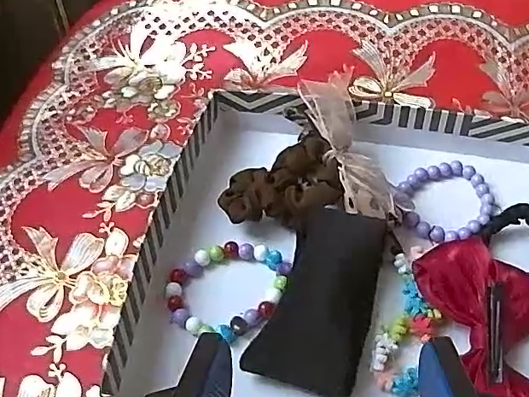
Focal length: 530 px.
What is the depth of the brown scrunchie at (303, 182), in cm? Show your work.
Real size: about 7.2 cm
Edge pixels: (231, 220), (333, 164)
Apparent size = sqrt((333 - 231)^2 + (220 - 164)^2) = 116 px
Distance = focal length * real size / apparent size = 530 * 7.2 / 116 = 32.9 cm
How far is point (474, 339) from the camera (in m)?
0.27
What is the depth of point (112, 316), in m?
0.29
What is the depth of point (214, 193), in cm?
34.2
